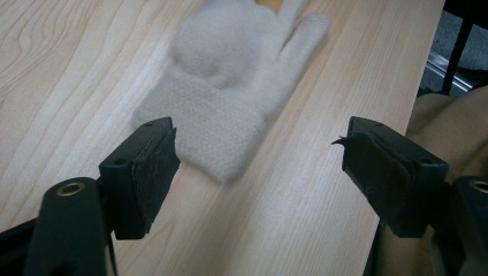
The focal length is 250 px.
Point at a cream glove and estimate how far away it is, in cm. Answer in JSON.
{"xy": [230, 86], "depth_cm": 16.8}
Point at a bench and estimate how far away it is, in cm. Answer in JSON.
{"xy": [322, 190], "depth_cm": 17.2}
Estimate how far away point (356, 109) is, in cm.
19.6
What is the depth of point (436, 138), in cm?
21.7
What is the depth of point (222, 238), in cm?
15.2
